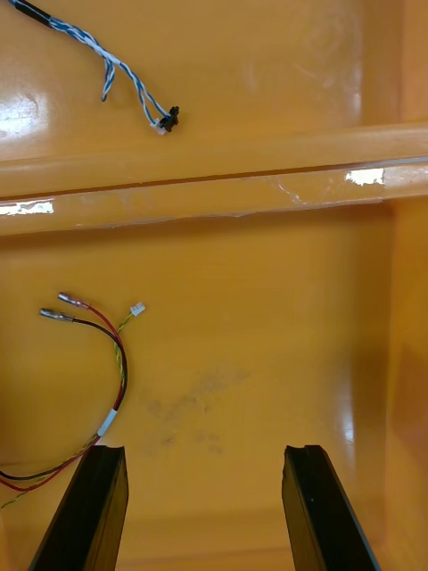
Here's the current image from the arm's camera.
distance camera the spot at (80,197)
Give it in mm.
156
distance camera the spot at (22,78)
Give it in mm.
201
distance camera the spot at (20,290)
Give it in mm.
229
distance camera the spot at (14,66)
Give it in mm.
199
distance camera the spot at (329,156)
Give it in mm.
154
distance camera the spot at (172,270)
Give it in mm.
228
